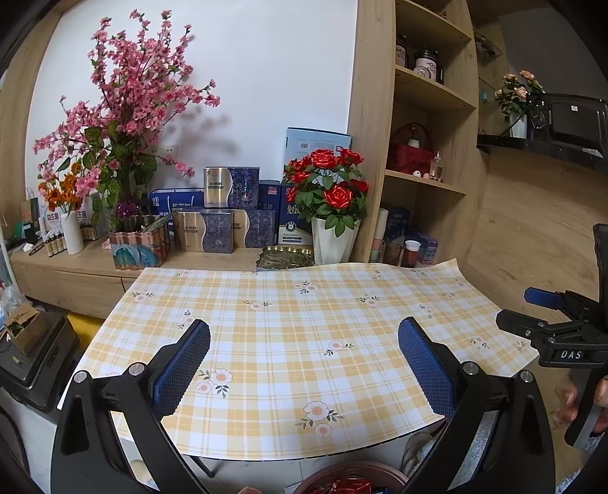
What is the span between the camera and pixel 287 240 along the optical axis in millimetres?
1018

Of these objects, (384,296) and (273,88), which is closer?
(384,296)

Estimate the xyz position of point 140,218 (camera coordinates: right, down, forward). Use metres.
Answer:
(-0.673, -0.143, 0.800)

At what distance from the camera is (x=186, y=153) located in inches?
35.27

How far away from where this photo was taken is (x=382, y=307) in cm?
60.4

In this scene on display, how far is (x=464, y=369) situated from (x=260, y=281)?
63.8 centimetres

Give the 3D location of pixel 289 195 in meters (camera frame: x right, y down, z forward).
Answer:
(-0.045, -0.197, 0.794)

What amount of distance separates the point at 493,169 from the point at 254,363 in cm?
109.4

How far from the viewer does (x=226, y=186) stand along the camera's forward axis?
0.821 m

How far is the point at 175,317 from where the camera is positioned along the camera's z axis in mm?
471

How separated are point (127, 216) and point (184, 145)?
0.404 meters

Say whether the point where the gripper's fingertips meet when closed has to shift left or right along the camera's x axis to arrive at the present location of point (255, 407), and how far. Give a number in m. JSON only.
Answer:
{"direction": "left", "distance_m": 0.075}

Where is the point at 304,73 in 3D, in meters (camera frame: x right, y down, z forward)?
(0.010, -0.804, 0.823)

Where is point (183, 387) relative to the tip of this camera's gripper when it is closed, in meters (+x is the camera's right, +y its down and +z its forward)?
(-0.050, 0.022, -0.054)

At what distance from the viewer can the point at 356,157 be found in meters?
0.688

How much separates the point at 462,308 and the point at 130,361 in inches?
35.21

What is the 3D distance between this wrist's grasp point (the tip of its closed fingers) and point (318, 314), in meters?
0.443

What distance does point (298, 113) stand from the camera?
0.899m

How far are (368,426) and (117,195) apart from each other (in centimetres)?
113.7

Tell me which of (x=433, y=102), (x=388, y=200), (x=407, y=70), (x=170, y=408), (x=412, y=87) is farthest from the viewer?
(x=388, y=200)

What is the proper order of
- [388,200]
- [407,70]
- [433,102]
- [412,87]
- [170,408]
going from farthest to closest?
1. [388,200]
2. [433,102]
3. [412,87]
4. [407,70]
5. [170,408]

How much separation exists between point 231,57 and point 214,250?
87.9 centimetres

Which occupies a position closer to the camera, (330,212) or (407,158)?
(330,212)

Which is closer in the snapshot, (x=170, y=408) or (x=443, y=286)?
(x=170, y=408)

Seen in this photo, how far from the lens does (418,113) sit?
35.70 inches

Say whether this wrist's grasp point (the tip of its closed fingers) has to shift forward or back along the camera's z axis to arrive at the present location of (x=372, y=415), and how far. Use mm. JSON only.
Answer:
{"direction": "forward", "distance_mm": 174}

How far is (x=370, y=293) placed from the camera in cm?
66.2
